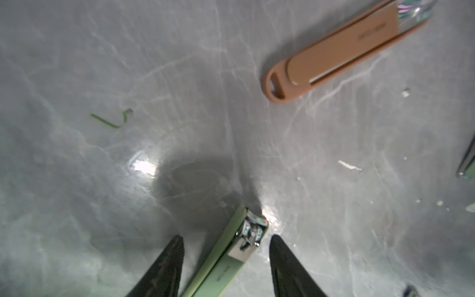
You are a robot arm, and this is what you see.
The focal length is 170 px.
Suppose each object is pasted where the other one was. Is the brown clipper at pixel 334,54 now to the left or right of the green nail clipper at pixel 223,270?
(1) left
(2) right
1
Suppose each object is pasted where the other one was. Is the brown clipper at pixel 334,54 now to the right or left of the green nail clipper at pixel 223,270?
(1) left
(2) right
1
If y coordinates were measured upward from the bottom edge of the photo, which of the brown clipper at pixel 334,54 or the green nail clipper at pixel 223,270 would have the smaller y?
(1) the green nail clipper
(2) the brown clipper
1
